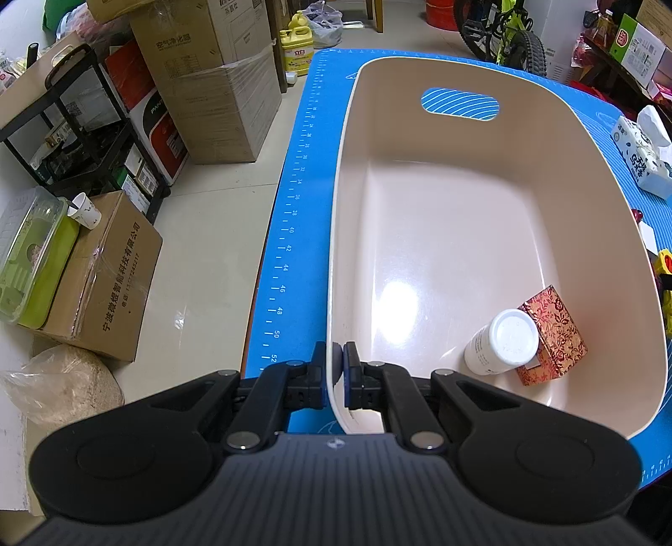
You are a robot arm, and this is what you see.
### Which is farther away in this picture, the spot at 517,52 or the spot at 569,347?
the spot at 517,52

### How far is the spot at 591,335 from where the picture was taken in centimetres?
approximately 18.5 centimetres

### Compute the norm of the vector from the spot at 535,40 to the spot at 517,52. Use centimetres.
approximately 16.2 centimetres

### What depth would a depth sensor at the camera report for the spot at 298,324 in centimetres?
approximately 24.8 centimetres

### From this vantage point, how far off is the spot at 428,80 in centimetres?
approximately 24.6 centimetres

### Looking at this photo, what's the depth of the spot at 415,291 in centimetres?
approximately 25.7 centimetres

### distance camera the spot at 535,40
Use centimetres.
approximately 48.7 centimetres

